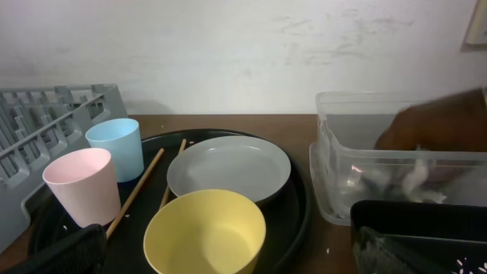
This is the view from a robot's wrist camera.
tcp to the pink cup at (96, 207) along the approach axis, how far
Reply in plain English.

The axial distance from the jaws to the pink cup at (96, 207) is 18.0 cm.

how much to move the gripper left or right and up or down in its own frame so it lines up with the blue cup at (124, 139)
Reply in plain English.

The in-plane displacement from the gripper axis to the blue cup at (124, 139) amounts to 15.0 cm left and 7.6 cm down.

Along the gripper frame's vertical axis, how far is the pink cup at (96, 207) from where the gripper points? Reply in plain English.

The TCP, moving up or down in the tool frame to center on the pink cup at (96, 207), needs to go 12.9 cm down.

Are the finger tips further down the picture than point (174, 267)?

No.

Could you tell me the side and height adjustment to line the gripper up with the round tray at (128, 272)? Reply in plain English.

Before approaching the round tray at (128, 272), the arm must first move 10.7 cm left and 16.9 cm down.

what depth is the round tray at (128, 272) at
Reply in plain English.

The round tray at (128, 272) lies at roughly 27.6 cm from the camera.

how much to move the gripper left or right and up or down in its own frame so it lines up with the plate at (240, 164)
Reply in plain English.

The alignment correction needed for the plate at (240, 164) in the gripper's own frame is 1.8 cm right and 14.2 cm down.

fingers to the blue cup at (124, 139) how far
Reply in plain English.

The distance from the fingertips to the blue cup at (124, 139) is 31.4 cm.

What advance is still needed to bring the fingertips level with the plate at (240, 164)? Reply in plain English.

Along the gripper's pointing direction, the plate at (240, 164) lies ahead of the fingertips by 31.1 cm.

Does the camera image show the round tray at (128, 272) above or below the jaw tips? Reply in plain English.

In the camera image, the round tray at (128, 272) is below the jaw tips.

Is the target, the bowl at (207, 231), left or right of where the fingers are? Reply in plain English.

With respect to the fingers, the bowl at (207, 231) is located on the left.

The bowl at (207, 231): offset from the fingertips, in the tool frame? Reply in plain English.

In the end effector's own frame, reaching the bowl at (207, 231) takes a move of 2.6 cm left, 14.9 cm down and 16.3 cm forward.

